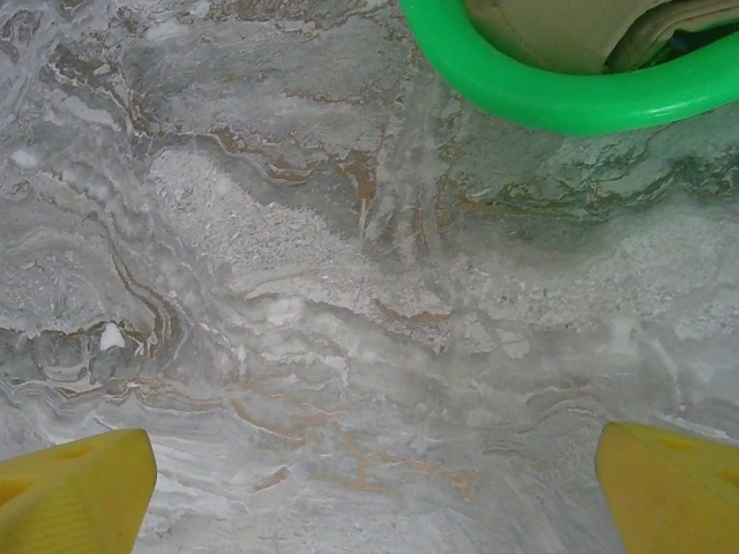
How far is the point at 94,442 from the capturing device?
0.278 feet

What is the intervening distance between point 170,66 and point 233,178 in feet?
0.354

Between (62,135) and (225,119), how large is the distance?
0.502 feet

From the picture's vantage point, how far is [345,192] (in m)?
0.252

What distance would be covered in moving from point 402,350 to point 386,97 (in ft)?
0.459

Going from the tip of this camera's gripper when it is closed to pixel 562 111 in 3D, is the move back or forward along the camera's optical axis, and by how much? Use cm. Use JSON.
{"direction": "forward", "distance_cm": 3.5}

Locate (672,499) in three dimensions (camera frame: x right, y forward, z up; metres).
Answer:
(0.049, 0.073, -0.036)

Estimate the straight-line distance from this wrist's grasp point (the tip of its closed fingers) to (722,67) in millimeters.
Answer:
124

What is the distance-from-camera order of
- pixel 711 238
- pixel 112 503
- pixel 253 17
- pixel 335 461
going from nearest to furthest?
1. pixel 112 503
2. pixel 711 238
3. pixel 335 461
4. pixel 253 17

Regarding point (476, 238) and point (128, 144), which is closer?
point (476, 238)

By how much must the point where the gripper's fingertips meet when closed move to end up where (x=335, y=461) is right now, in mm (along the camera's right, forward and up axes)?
(-20, 140, -60)

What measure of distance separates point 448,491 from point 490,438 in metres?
0.033

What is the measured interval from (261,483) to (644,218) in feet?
0.768

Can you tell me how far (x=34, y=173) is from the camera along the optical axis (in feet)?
1.146

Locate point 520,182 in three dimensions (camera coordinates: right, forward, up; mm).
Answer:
(73, 220, 46)

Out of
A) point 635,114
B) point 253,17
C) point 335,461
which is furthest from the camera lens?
point 253,17

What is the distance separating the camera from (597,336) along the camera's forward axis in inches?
7.85

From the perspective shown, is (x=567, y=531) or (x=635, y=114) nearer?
(x=635, y=114)

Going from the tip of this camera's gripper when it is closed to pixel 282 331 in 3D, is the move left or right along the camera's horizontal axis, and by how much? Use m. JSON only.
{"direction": "left", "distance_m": 0.051}

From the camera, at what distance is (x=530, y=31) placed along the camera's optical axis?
0.514 ft

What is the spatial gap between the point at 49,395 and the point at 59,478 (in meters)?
0.302

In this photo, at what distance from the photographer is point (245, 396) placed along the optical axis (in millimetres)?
257

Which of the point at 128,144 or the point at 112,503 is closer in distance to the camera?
the point at 112,503

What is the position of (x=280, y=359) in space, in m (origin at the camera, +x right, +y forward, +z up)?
(-0.051, 0.253, -0.046)

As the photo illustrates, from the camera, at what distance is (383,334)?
0.767ft

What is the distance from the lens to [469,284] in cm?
22.2

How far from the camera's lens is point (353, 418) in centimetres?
23.3
